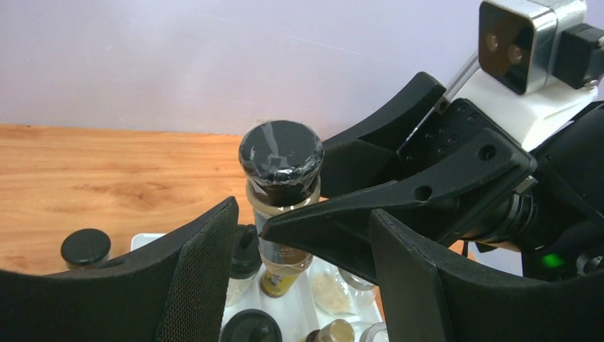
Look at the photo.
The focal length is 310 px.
Of point [194, 145] and point [447, 213], the camera is closer to point [447, 213].
Of point [472, 172] and point [426, 251], the more remote from the camera is point [472, 172].
Of point [196, 328] and point [232, 165], the more remote from the camera is point [232, 165].
Relative to the camera, point [472, 306] sits at a depth of 0.059 metres.
